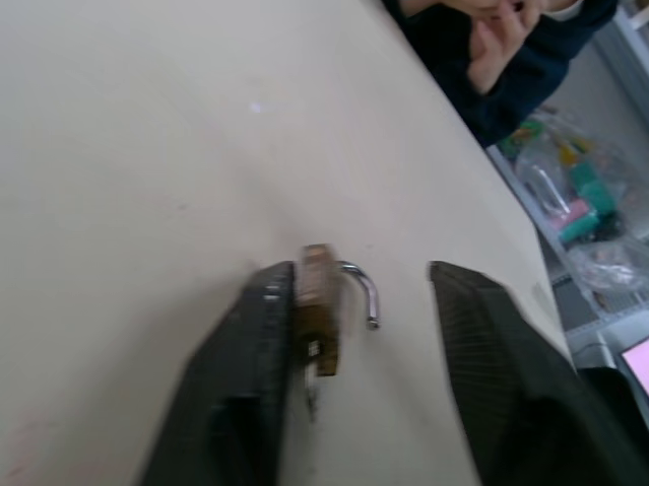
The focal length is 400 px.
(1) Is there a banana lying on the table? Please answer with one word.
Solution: No
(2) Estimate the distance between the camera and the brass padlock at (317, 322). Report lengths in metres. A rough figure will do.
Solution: 0.09
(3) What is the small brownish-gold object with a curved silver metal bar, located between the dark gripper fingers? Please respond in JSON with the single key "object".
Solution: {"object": "padlock"}
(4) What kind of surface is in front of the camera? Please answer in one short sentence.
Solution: The surface is a pale, smooth tabletop.
